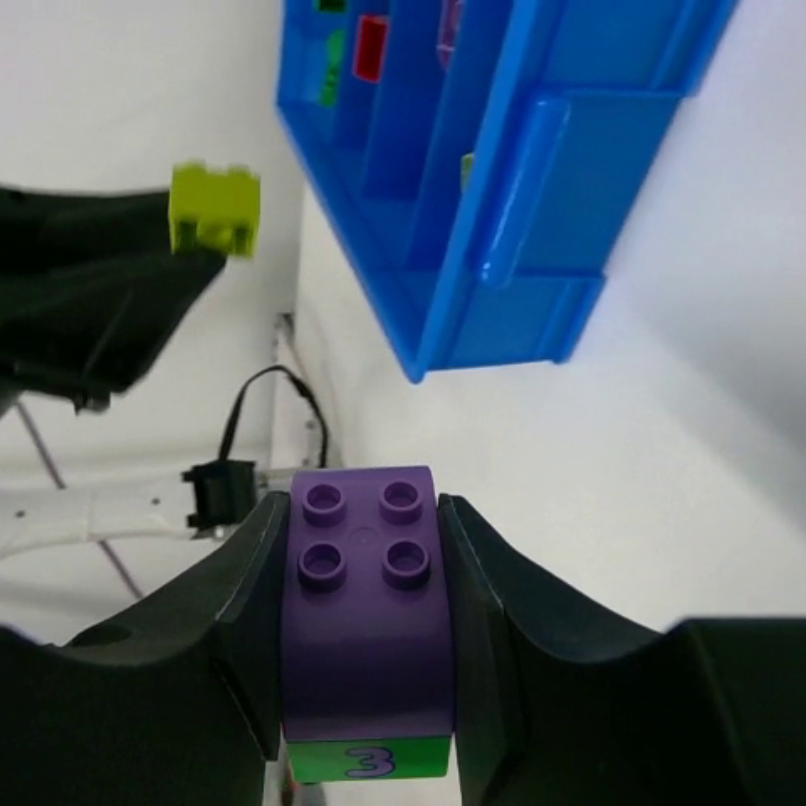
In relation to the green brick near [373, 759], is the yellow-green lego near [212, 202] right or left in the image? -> left
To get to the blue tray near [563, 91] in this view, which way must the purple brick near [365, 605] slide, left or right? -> right
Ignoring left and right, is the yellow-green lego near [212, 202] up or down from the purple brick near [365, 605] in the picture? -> up
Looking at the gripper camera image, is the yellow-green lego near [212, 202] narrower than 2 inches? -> Yes
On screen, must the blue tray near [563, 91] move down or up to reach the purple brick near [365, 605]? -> down
